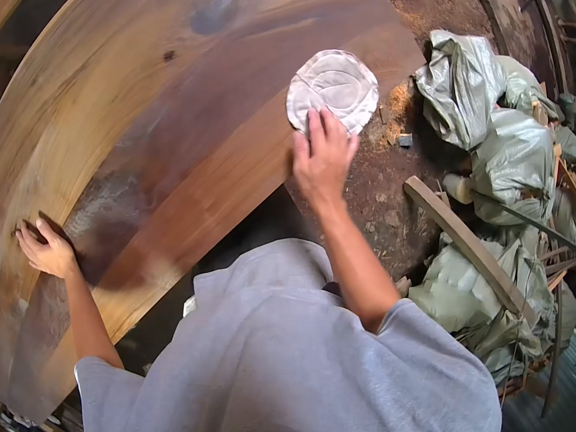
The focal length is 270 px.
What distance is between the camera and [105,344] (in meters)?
0.324

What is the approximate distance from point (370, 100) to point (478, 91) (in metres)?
1.263

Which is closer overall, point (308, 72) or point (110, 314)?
point (308, 72)

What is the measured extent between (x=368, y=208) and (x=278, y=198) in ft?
3.439

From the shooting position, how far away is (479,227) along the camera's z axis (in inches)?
62.91

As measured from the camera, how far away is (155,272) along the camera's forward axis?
46.7 cm

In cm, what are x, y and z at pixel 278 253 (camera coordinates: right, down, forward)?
(-2.1, 7.9, 55.6)

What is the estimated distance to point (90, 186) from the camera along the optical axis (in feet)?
1.204

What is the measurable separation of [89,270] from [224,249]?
33.2 cm

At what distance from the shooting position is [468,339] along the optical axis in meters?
1.305

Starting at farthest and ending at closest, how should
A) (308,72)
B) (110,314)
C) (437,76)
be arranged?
(437,76), (110,314), (308,72)

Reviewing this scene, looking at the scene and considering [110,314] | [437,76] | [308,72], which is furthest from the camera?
[437,76]

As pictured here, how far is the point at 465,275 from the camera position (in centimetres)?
116.9

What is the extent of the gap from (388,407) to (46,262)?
58.8 centimetres

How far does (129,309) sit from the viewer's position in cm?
48.6

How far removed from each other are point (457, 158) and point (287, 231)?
152.4 centimetres

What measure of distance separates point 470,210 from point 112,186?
2026 mm

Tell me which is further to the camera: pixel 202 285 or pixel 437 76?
pixel 437 76

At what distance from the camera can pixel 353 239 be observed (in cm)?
40.5

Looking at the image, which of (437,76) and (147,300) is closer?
(147,300)

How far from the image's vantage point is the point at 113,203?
0.393m

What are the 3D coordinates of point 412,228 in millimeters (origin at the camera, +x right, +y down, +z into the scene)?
(878, 82, 1716)

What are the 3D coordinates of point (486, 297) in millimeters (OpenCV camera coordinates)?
(1110, 437, 1107)
